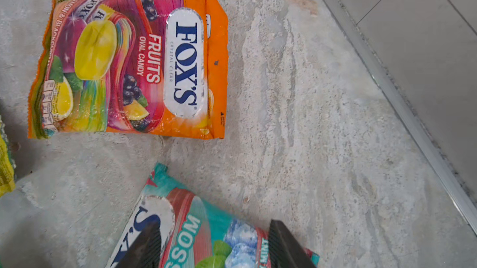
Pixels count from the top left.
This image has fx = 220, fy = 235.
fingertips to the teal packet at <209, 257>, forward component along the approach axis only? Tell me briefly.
Estimated 3.4 cm.

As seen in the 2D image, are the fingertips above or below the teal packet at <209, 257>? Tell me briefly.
The fingertips appear above the teal packet at <209, 257> in the 2D image.

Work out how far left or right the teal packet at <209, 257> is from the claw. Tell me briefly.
Should be 0.1 cm left.

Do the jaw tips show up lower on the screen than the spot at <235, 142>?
Yes.

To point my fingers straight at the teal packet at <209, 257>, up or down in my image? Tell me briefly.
Head down to aim at the teal packet at <209, 257>.

